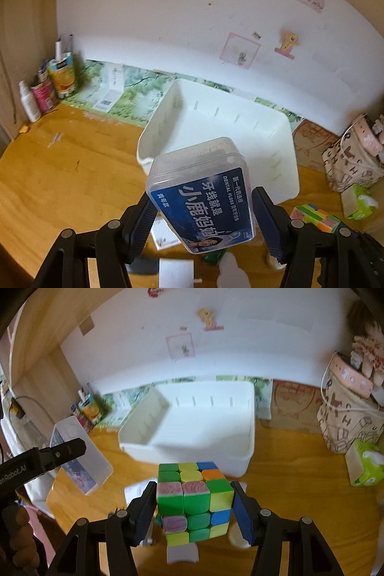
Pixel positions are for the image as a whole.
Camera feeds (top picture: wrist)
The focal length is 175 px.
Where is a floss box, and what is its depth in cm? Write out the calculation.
Position in the image: (200, 196)
Endpoints: (158, 211), (251, 184)
Size in pixels = √((251 - 158)² + (211 - 184)²) = 97 px
True size ≈ 5.5 cm
Distance from the camera = focal length · true size / size in pixels = 175 · 5.5 / 97 = 9.9 cm
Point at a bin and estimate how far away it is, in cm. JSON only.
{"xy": [260, 136], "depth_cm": 47.3}
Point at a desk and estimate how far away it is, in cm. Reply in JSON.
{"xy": [61, 168], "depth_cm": 28.3}
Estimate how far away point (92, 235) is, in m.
0.067
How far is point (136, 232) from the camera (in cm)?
7.2
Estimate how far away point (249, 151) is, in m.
0.432
